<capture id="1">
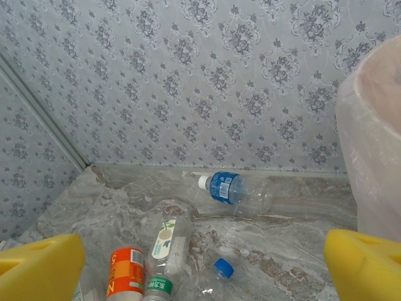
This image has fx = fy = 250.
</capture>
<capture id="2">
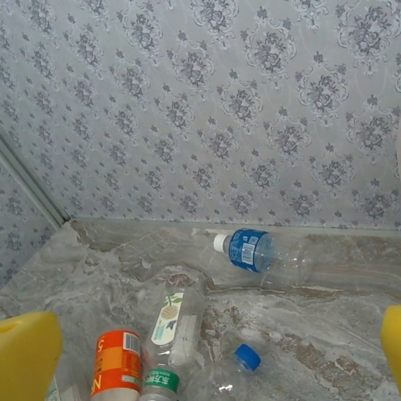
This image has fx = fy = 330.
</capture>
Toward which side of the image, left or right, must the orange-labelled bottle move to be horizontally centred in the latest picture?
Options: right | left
right
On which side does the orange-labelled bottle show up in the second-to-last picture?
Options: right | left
left
